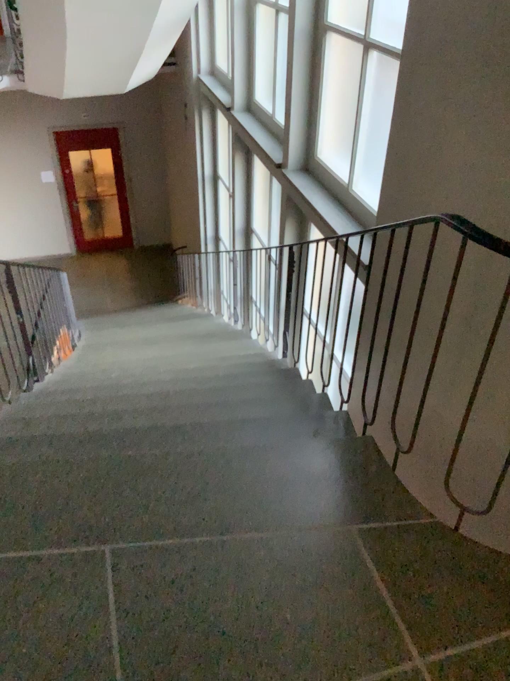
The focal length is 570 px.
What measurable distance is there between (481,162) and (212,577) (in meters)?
1.61

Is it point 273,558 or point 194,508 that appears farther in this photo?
point 194,508

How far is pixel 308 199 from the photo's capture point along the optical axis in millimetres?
3949

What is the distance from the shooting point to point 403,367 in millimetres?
2336

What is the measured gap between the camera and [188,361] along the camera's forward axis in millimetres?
3984

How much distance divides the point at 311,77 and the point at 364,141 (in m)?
0.77

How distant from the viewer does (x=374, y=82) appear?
313 cm

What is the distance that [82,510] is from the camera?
177 centimetres

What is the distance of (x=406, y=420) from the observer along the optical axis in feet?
8.71

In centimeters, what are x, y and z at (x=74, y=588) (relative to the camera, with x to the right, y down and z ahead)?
(-49, 70, 157)

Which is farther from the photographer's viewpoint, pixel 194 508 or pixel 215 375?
pixel 215 375

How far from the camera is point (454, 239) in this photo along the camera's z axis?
7.16 ft

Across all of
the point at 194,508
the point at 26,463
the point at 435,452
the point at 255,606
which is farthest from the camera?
the point at 435,452

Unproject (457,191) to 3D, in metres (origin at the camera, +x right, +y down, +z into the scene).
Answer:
(0.76, -0.53, 2.13)

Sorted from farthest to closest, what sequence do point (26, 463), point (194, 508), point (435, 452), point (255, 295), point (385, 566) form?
point (255, 295)
point (435, 452)
point (26, 463)
point (194, 508)
point (385, 566)

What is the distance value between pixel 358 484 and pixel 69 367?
268 centimetres

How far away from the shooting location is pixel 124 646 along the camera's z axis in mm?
1438

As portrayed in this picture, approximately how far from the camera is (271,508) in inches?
70.7

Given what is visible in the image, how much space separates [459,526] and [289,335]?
1.71 m

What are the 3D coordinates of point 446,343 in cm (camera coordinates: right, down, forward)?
(77, 4, 228)

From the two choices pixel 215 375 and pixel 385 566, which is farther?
pixel 215 375

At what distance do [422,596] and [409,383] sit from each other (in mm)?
1159

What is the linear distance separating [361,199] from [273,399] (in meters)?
1.45
